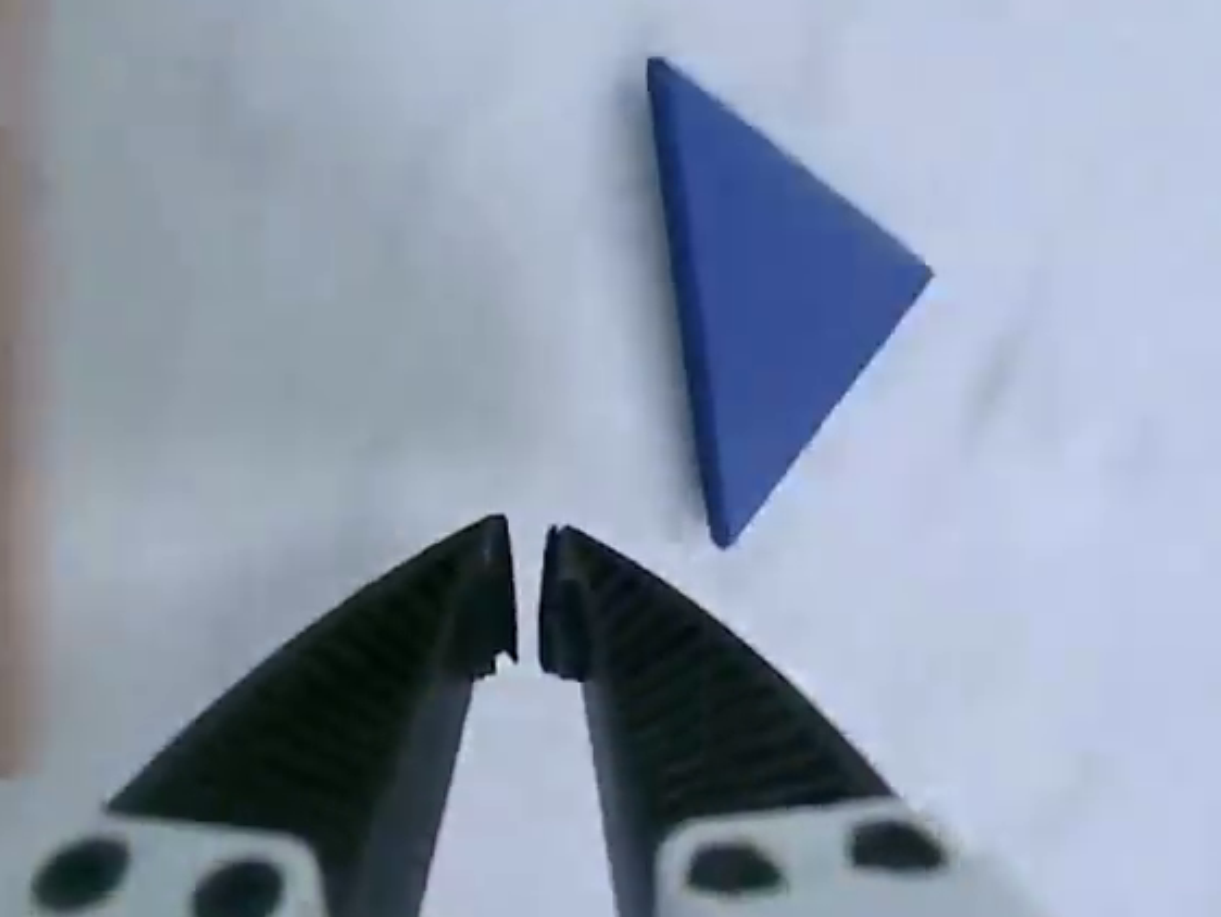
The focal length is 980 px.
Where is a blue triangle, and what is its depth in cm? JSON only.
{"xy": [791, 285], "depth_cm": 13.3}
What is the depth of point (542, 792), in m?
0.153
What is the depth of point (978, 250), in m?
0.140
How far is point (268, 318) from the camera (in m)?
0.138
